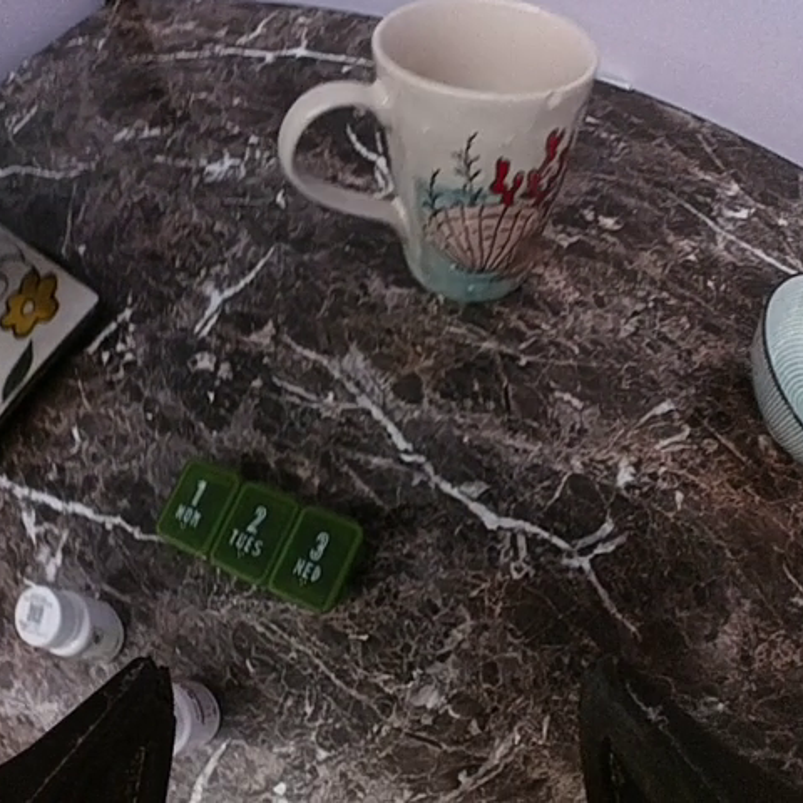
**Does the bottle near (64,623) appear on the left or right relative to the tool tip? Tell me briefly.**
My answer: left.

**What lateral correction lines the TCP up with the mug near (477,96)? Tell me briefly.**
Close to 1.4in right.

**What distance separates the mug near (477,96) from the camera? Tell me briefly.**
Around 7.0in.

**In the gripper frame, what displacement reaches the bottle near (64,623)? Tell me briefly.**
Move 4.9in left, 3.0in down and 3.0in forward.

